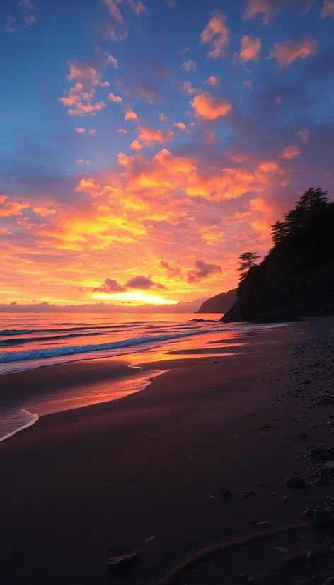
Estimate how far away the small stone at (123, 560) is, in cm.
219.7
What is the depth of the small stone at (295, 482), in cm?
294.1
